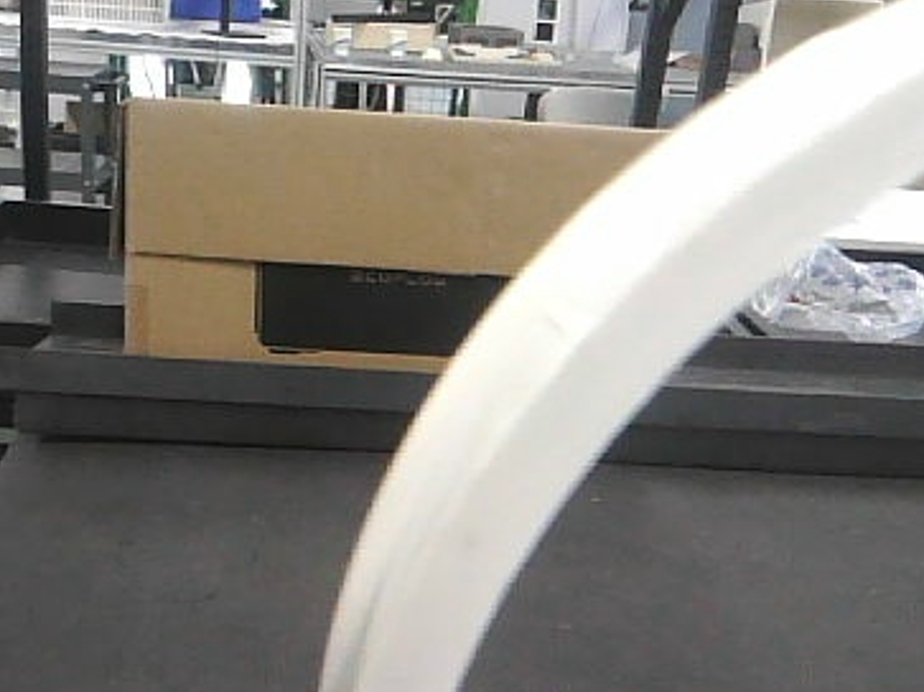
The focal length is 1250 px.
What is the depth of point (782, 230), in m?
0.080
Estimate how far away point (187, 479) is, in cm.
100.6
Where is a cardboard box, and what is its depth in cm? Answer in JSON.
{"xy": [311, 237], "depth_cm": 102.6}
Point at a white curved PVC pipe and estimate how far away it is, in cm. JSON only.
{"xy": [917, 80], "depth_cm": 7.8}
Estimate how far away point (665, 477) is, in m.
1.067
